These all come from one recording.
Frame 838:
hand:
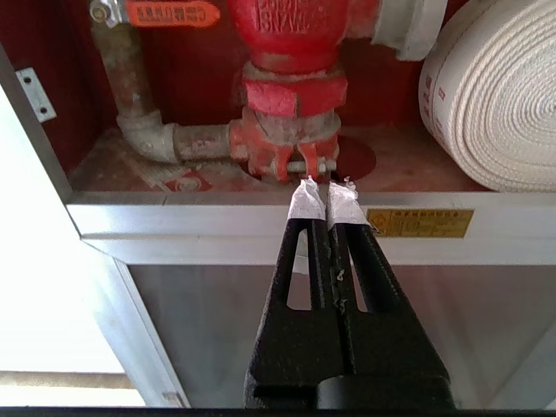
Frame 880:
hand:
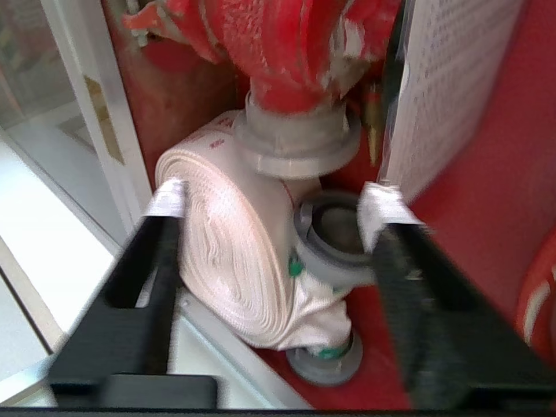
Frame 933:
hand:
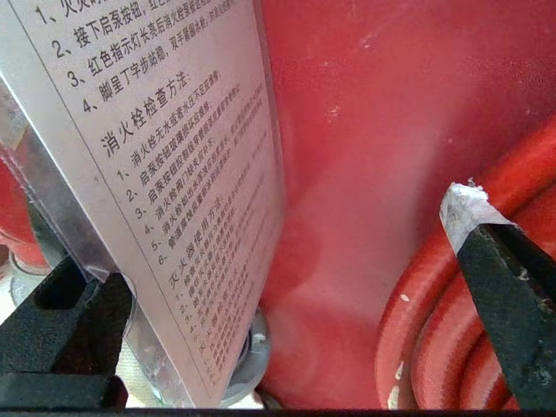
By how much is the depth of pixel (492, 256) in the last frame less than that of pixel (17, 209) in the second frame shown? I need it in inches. 27.7 inches
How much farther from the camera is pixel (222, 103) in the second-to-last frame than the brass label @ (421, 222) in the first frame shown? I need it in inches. 4.9 inches
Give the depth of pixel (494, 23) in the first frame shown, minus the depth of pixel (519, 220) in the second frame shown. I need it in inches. -1.6 inches
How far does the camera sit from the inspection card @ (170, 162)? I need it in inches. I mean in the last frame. roughly 4.7 inches
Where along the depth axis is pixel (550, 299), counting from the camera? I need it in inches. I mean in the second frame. roughly 9.8 inches
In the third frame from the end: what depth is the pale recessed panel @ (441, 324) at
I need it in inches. roughly 16.5 inches
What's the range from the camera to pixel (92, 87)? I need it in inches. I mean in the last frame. roughly 3.5 inches
